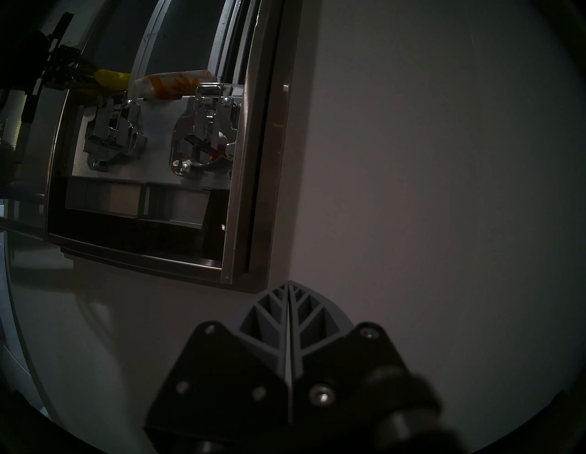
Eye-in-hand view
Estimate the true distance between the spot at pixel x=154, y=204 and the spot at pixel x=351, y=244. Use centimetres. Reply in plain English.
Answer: The 3D distance between the spot at pixel x=154, y=204 and the spot at pixel x=351, y=244 comes to 23.3 cm.
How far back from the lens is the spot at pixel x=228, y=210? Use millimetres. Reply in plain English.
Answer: Along the camera's viewing axis, the spot at pixel x=228, y=210 is 210 mm out.
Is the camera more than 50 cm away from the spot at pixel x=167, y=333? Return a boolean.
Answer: False
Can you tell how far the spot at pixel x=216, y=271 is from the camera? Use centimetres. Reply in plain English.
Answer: Seen from the camera, the spot at pixel x=216, y=271 lies at a depth of 21.7 cm.
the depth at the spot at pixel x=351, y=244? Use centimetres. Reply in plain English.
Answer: The spot at pixel x=351, y=244 appears at a camera distance of 25.7 cm.
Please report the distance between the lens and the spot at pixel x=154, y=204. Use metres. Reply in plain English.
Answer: The spot at pixel x=154, y=204 lies at roughly 0.247 m from the camera.
